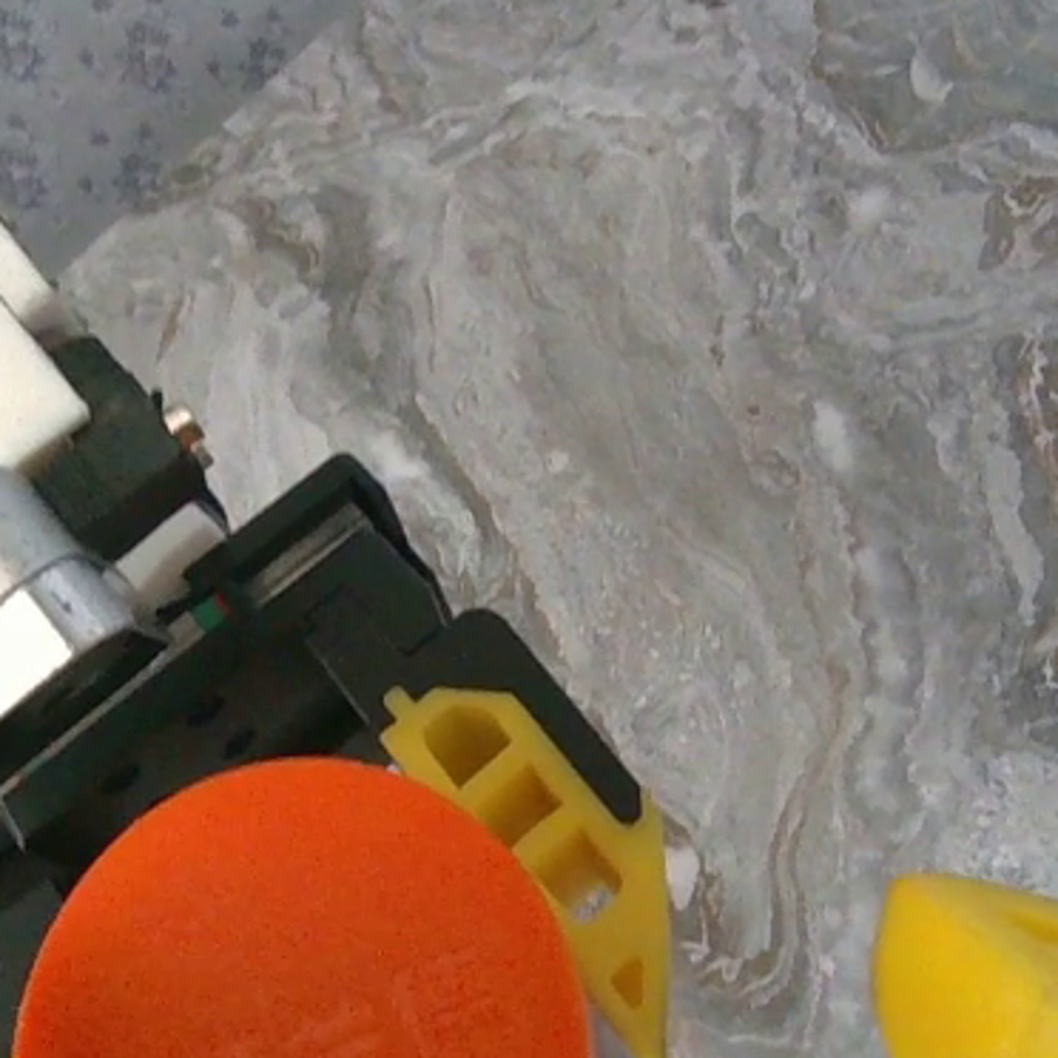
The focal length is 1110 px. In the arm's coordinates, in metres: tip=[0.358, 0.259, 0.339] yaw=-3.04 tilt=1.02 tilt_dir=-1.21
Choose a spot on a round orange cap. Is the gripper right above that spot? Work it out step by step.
Round orange cap: pixel (302, 985)
Spot straight below the gripper: (423, 936)
Gap right in the image ≈ -0.009 m
Gap up in the image ≈ -0.003 m
Image right, in the arm's axes = (cos(yaw), sin(yaw)) = (cos(-3.04), sin(-3.04)) = (-0.995, -0.101)
Image up, in the arm's axes = (-sin(yaw), cos(yaw)) = (0.101, -0.995)
Move = gap right * image right + gap up * image up = -0.009 * (-0.995, -0.101) + (-0.003) * (0.101, -0.995) = (0.009, 0.004) m
Target = tip + move = (0.358, 0.259) + (0.009, 0.004) = (0.367, 0.263) m
Distance to move = sqrt(0.009^2 + 0.004^2) = 0.010 m
Lined up (within 0.02 m)? 0.010 < 0.02, so yes
